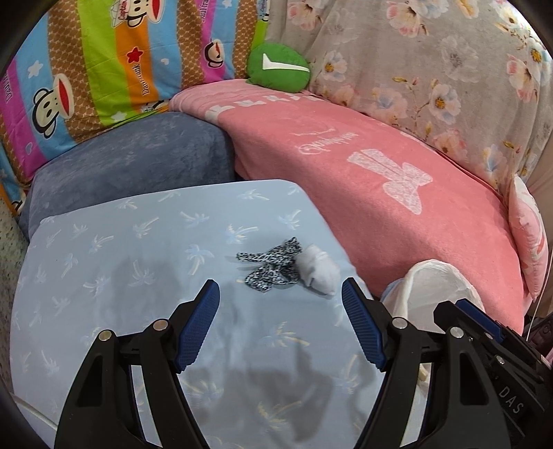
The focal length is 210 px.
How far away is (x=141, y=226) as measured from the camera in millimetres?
306

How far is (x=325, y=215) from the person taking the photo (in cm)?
49.1

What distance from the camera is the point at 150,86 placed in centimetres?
60.0

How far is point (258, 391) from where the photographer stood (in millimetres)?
178

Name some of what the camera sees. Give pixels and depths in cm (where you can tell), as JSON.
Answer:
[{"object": "dark blue cushion", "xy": [131, 162], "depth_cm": 45.9}, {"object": "pink blanket", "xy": [397, 193], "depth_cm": 41.1}, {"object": "light blue palm-print cushion", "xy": [138, 276], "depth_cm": 24.5}, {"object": "crumpled white wad", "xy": [316, 273], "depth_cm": 25.0}, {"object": "leopard-print strip", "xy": [273, 266], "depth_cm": 29.1}, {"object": "striped monkey-print cover", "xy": [104, 62]}]

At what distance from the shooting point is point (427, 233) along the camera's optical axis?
0.351 metres

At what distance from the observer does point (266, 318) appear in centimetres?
24.4

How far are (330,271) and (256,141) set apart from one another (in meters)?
0.433

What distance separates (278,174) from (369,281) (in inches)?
13.98

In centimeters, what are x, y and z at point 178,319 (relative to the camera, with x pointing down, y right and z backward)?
(4.2, -4.6, -8.0)

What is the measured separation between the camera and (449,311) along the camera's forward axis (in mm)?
102

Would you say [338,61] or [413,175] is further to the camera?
[338,61]

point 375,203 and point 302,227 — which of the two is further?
point 375,203

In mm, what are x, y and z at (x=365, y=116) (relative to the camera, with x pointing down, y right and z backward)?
(-531, 406, -875)

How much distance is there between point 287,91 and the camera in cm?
98.1

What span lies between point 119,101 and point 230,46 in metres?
0.584

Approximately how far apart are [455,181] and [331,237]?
1.988ft

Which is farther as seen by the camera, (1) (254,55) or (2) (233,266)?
(1) (254,55)
